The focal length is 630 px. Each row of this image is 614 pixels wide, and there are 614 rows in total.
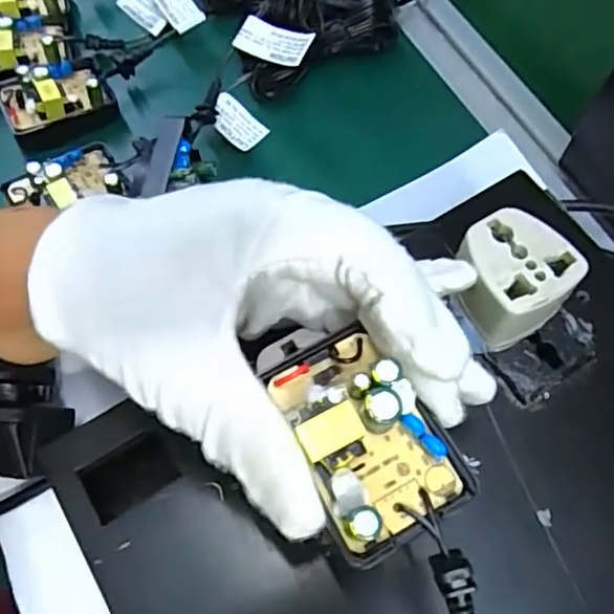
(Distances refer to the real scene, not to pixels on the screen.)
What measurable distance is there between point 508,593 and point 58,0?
388mm

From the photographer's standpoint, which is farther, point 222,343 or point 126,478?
point 126,478

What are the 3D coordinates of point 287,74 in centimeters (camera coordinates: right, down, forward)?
(-1.1, -13.3, 36.2)

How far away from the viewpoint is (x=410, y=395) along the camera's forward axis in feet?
0.546

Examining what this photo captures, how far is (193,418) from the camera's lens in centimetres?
16.8

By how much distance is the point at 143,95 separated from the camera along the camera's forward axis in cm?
37.6

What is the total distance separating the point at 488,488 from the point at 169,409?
0.374 feet

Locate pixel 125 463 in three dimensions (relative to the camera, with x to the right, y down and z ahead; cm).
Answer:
(-6.5, 5.6, 22.4)

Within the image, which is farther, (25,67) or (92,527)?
(25,67)

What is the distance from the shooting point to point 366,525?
149mm

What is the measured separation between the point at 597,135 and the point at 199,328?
0.244 metres

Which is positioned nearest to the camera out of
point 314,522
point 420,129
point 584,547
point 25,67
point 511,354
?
point 314,522

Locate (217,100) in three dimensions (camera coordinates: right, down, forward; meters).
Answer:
(-0.047, -0.109, 0.332)

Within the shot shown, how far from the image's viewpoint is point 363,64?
370mm

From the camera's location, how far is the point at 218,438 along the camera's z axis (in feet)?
0.542

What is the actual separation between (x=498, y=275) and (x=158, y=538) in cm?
14.5

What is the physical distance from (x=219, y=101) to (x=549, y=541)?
0.839ft

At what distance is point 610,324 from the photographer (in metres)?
0.273

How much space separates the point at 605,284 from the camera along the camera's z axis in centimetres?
27.4

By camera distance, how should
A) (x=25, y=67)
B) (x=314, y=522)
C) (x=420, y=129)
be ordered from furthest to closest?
(x=420, y=129), (x=25, y=67), (x=314, y=522)

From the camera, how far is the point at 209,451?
0.553 ft

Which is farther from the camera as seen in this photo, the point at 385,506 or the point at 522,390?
the point at 522,390

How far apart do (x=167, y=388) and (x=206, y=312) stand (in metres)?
0.023
